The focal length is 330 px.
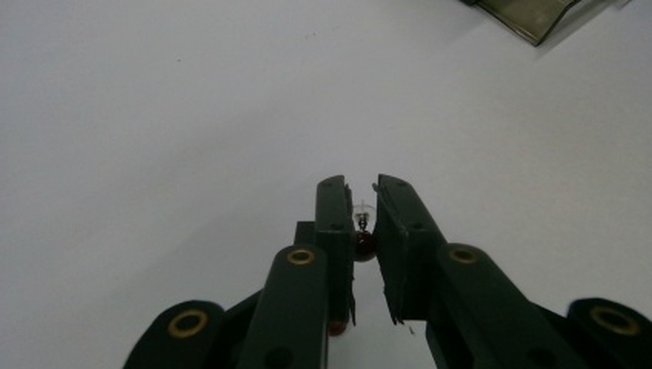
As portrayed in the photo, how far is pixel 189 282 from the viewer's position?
0.14 metres

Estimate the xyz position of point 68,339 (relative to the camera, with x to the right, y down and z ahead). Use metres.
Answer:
(-0.101, 0.061, 0.130)

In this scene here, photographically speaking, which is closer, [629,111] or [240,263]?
[240,263]

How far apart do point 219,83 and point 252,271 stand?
12.0cm

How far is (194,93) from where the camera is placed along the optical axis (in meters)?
0.20

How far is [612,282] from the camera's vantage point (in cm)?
15.2

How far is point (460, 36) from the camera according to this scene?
23.8cm

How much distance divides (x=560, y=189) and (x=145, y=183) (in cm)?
21.5

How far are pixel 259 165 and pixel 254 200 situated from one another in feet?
0.07

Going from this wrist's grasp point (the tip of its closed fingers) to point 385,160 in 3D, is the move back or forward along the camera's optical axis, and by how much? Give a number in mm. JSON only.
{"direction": "forward", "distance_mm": 67}

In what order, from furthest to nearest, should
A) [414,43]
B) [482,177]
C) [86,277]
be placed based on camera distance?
[414,43] → [482,177] → [86,277]

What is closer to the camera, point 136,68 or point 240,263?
point 240,263

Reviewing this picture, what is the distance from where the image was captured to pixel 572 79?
8.69 inches

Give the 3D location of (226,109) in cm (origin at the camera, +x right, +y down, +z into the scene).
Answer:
(-5.8, -4.3, 19.3)

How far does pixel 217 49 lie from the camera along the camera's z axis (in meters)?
0.22

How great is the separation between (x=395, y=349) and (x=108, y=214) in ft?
0.47

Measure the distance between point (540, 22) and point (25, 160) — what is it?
0.32 meters

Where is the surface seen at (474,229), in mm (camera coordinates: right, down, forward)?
(72, 22, 162)

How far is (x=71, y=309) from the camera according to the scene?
0.444ft

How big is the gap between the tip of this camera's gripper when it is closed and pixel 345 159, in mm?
69

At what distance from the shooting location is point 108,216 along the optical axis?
0.515 ft

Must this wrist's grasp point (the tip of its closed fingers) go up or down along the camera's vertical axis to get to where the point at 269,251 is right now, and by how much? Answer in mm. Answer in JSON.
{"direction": "down", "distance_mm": 23}

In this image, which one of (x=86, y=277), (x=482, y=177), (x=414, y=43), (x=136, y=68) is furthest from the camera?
(x=414, y=43)

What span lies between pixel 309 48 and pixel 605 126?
19.0 centimetres

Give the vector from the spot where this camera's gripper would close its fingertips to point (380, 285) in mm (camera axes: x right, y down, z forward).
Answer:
(14, 36, 31)

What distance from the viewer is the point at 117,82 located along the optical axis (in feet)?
0.66

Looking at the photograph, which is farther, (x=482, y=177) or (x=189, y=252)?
(x=482, y=177)
